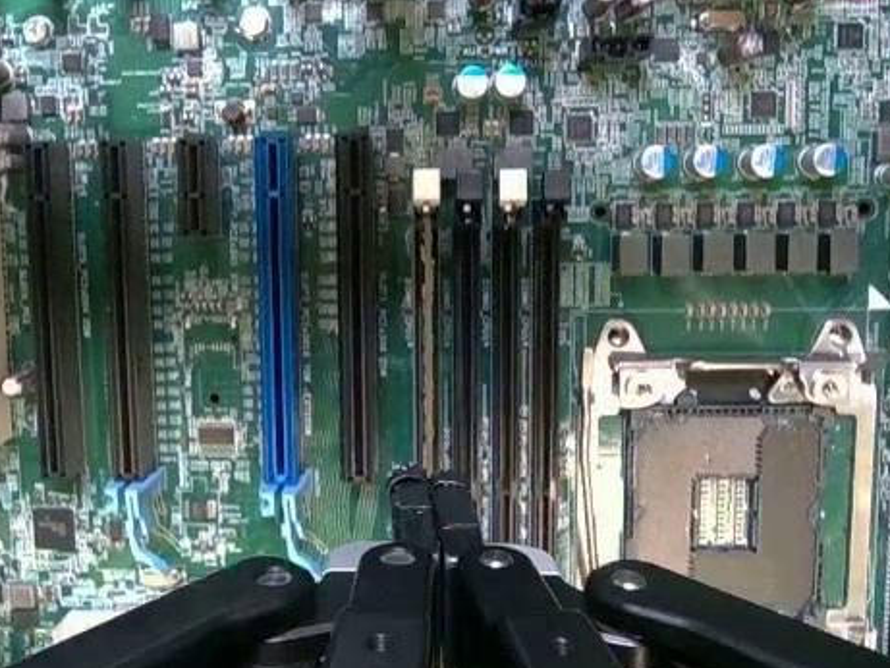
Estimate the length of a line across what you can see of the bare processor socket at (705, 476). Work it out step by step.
True size ~ 7.7 cm
Endpoints: (576, 474), (871, 480)
Size in the image = sqrt((871 - 576)**2 + (480 - 474)**2) = 295 px
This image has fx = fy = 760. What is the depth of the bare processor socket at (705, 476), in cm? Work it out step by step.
Distance = focal length * true size / size in the image = 760 * 7.7 / 295 = 19.8 cm
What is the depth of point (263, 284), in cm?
19.7
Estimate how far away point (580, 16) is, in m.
0.191
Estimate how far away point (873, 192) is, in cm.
19.0
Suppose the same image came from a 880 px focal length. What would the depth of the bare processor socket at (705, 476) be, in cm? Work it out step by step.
Distance = focal length * true size / size in the image = 880 * 7.7 / 295 = 23.0 cm
